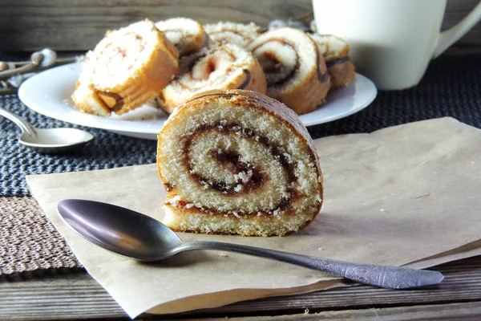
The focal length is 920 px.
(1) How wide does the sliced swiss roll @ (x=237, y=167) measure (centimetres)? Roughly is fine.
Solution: 7 cm
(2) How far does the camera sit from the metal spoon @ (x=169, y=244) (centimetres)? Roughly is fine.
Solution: 41 cm
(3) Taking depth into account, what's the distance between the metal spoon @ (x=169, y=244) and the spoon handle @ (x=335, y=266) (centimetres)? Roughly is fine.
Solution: 7 cm
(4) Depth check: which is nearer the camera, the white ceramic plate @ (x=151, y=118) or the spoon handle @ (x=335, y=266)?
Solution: the spoon handle
